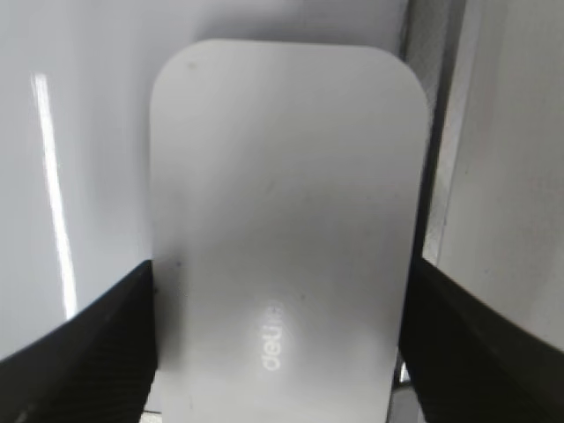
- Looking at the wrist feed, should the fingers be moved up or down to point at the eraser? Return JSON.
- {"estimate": "up"}
